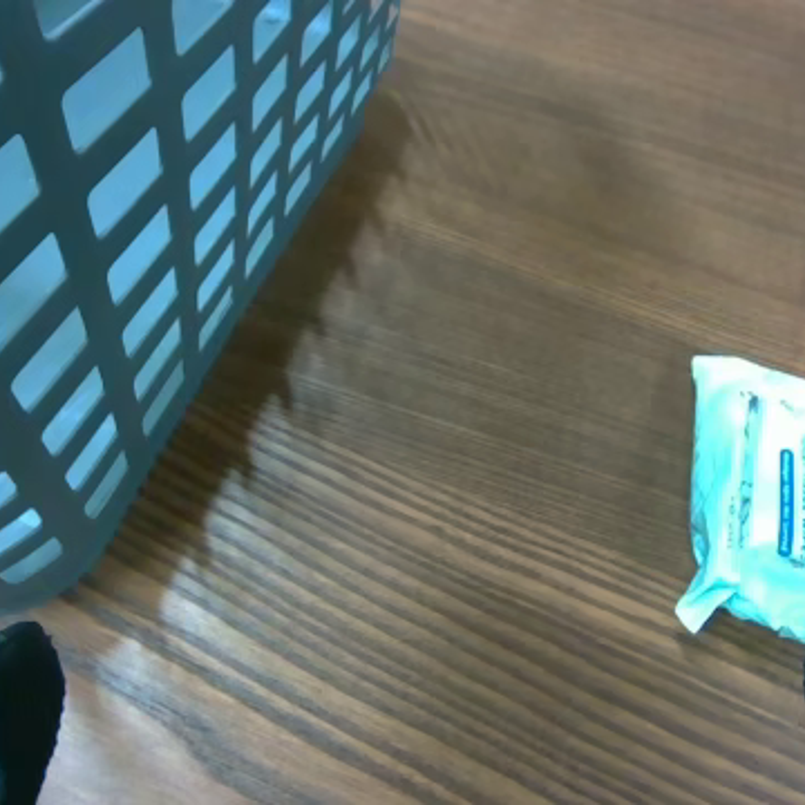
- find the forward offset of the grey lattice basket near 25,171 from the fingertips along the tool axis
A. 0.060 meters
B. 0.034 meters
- A. 0.060 meters
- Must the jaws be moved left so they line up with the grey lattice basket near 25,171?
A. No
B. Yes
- B. Yes
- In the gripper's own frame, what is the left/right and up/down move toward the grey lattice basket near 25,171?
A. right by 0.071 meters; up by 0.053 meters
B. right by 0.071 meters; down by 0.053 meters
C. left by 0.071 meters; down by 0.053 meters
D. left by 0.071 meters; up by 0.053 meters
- D. left by 0.071 meters; up by 0.053 meters
